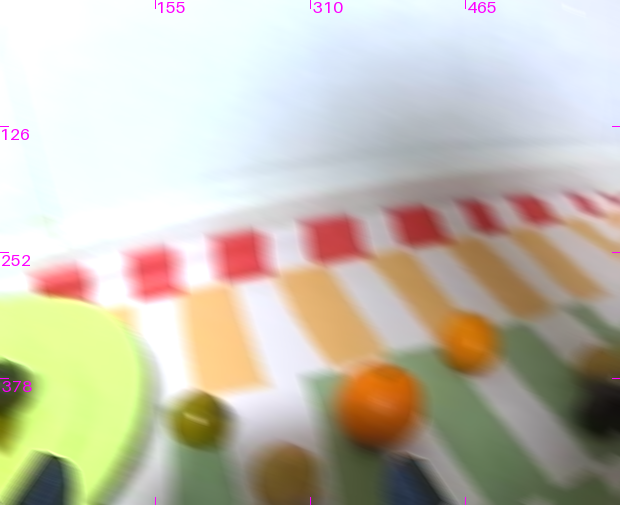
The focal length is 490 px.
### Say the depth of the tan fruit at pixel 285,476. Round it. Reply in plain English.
The distance between the lens and the tan fruit at pixel 285,476 is 7 inches.

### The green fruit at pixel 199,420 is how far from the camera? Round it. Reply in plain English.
Looking through the camera, the green fruit at pixel 199,420 is about 8 inches away.

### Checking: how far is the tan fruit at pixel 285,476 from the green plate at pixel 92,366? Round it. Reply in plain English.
distance from the tan fruit at pixel 285,476 to the green plate at pixel 92,366 is roughly 5 inches

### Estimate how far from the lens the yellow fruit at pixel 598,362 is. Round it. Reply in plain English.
Seen from the camera, the yellow fruit at pixel 598,362 lies at a depth of 9 inches.

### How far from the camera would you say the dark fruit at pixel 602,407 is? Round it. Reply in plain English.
The picture puts the dark fruit at pixel 602,407 at a depth of 8 inches.

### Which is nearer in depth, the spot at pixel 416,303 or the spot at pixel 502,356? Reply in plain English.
Measured from the camera, the closer of the spot at pixel 416,303 and the spot at pixel 502,356 is the spot at pixel 502,356.

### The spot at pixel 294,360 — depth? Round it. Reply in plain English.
The spot at pixel 294,360 lies at roughly 11 inches from the camera.

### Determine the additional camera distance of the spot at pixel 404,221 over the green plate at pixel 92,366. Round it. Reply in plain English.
The distance from the camera to the spot at pixel 404,221 minus the distance to the green plate at pixel 92,366 comes out to 6 inches.

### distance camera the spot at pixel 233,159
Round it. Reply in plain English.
The estimated depth of the spot at pixel 233,159 from the camera is 14 inches.

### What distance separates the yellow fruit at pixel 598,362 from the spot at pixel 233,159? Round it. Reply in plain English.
As the crow flies, the yellow fruit at pixel 598,362 to the spot at pixel 233,159 is 11 inches.

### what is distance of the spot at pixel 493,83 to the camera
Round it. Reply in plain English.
The spot at pixel 493,83 is at a depth of 16 inches.

